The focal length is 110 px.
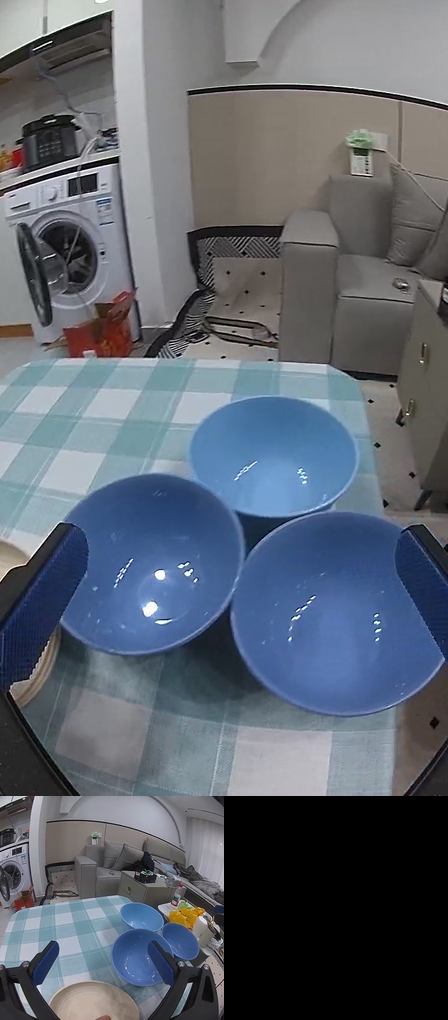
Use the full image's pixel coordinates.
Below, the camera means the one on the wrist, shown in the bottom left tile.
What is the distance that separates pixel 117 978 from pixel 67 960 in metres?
0.156

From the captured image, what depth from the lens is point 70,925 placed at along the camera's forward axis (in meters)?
0.396

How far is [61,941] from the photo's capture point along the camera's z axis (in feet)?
1.070

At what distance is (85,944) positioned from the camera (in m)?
0.338

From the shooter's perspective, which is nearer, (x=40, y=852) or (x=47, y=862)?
(x=40, y=852)

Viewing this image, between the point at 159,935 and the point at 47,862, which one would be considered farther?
the point at 47,862

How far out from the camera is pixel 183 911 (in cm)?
69.0

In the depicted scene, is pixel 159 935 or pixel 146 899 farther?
pixel 146 899

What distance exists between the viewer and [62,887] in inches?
66.65

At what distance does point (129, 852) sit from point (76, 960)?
1.473m

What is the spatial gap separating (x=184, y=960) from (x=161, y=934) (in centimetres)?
11.5

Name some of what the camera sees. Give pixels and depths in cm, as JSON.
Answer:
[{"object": "cream plate", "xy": [93, 1001], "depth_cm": 17.8}]

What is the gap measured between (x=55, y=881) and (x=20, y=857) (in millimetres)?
894

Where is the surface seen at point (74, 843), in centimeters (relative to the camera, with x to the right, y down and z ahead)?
(-61.6, -110.1, 146.0)

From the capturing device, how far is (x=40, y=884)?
115.6cm

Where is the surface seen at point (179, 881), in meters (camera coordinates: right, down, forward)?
(0.729, -0.284, 0.937)

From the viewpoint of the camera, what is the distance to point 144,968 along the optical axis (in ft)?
0.886

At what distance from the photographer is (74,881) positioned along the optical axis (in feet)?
6.001
